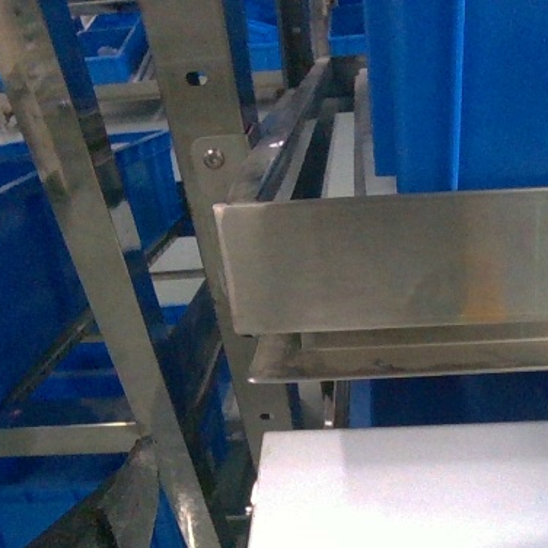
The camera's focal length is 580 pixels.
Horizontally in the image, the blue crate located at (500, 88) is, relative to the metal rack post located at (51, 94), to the right.
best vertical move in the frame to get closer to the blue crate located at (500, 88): up
